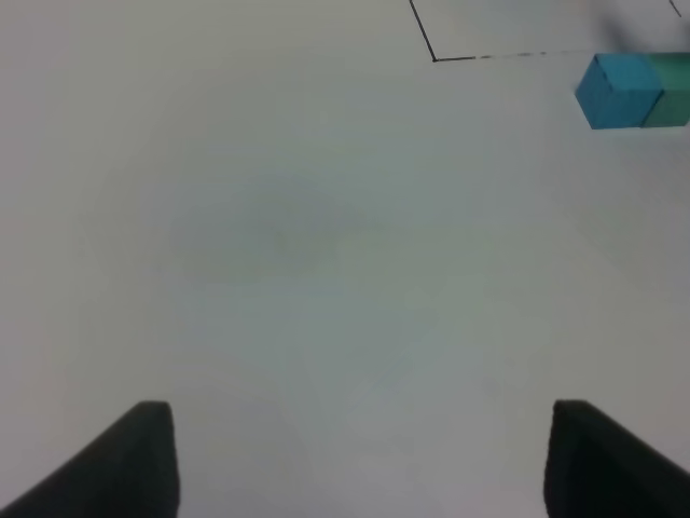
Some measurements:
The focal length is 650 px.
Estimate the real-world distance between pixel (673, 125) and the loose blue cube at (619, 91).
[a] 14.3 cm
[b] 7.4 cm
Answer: [b]
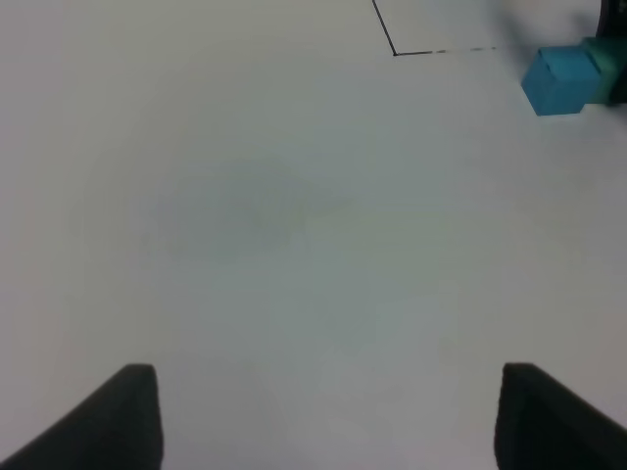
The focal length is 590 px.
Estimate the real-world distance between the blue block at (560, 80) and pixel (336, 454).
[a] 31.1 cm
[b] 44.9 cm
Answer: [a]
